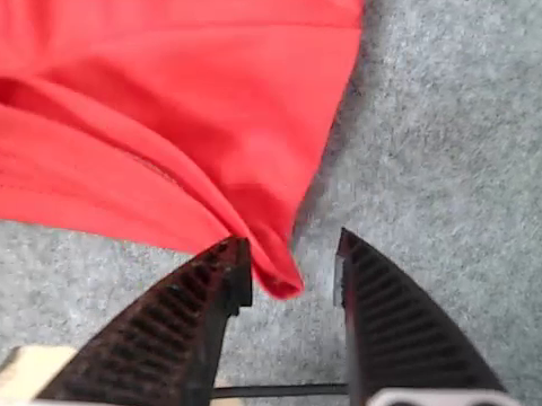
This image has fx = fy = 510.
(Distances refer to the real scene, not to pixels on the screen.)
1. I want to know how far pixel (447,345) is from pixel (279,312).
0.094 meters
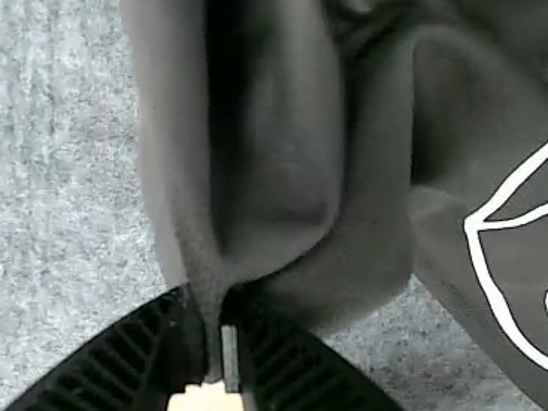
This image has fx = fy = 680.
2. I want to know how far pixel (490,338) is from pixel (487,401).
0.051 meters
